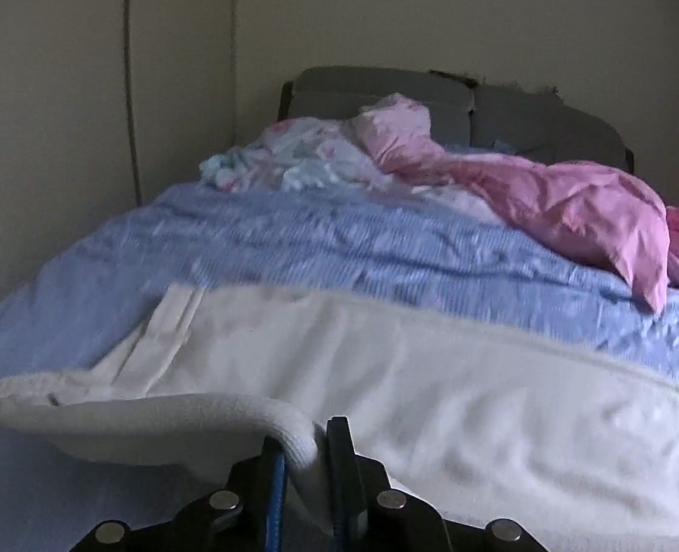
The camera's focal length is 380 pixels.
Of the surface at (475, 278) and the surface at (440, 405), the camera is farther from the surface at (475, 278).
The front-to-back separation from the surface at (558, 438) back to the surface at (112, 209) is 104.6 centimetres.
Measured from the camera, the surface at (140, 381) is 29.7 centimetres away.
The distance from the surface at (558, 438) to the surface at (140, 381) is 38.7 centimetres.
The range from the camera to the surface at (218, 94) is 191.9 centimetres.
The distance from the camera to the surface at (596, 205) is 58.9 centimetres.
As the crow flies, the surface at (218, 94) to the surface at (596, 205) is 199.4 centimetres.
